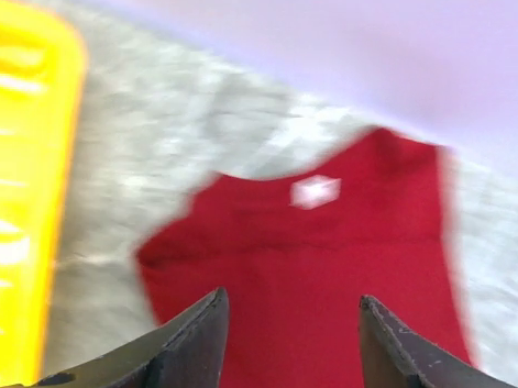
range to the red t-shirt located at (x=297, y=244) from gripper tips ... 195 millimetres.
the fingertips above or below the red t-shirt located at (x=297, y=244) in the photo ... Below.
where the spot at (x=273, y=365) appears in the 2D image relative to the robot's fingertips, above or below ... Below.
